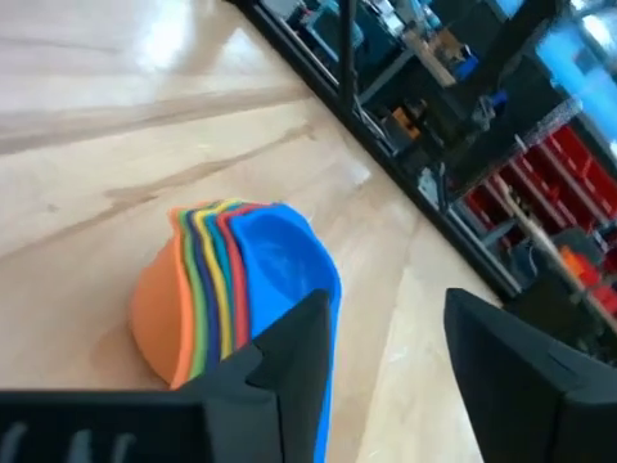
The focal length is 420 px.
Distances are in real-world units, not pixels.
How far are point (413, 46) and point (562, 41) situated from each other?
1902 millimetres

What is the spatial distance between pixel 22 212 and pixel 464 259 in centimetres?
58.5

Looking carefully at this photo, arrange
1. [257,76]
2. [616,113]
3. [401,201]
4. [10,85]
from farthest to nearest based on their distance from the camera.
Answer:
[616,113], [401,201], [257,76], [10,85]

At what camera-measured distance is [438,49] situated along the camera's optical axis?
243.3cm

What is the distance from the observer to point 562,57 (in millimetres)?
3333

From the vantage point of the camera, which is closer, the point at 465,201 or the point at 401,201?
the point at 401,201

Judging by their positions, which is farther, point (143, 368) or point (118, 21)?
point (118, 21)

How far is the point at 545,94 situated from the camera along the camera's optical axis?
3.316 m

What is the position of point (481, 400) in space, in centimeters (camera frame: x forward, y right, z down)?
(8.1, 3.5, 3.4)

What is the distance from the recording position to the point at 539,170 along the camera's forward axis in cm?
347.7

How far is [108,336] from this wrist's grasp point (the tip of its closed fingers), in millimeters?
126

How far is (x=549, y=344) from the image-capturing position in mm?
69

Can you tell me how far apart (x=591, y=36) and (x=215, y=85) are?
3991mm

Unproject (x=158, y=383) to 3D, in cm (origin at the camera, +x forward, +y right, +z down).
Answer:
(18.0, -6.3, 6.4)

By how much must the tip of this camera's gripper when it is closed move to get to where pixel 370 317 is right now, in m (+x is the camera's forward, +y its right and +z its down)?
(0.226, 0.031, 0.050)

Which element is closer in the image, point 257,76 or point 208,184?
point 208,184

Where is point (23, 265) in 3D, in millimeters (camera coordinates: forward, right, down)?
(173, -112, 14)

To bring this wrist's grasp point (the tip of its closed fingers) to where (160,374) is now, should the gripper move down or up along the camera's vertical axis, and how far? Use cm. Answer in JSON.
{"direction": "down", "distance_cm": 4.1}

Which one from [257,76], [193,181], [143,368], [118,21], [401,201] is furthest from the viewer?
[401,201]

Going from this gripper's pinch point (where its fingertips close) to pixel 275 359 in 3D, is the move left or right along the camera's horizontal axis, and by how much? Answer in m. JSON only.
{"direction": "left", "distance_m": 0.026}

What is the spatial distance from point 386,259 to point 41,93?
0.312 metres

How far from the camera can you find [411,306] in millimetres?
401

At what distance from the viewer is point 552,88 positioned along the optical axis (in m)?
3.295

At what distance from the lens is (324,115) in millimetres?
589

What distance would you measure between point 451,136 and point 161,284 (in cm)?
52.4

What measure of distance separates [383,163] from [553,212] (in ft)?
11.522

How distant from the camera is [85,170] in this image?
0.742 feet
